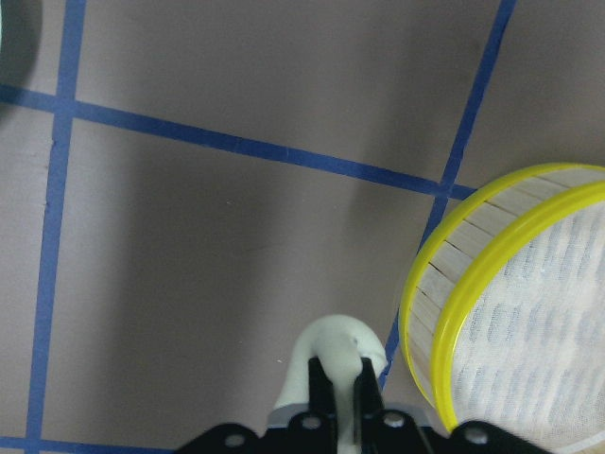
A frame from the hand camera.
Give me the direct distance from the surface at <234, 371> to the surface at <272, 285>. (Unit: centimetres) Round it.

7 centimetres

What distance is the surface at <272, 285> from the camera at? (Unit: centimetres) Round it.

30 centimetres

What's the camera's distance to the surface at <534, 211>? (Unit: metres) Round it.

0.25 metres

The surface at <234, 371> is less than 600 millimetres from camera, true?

Yes

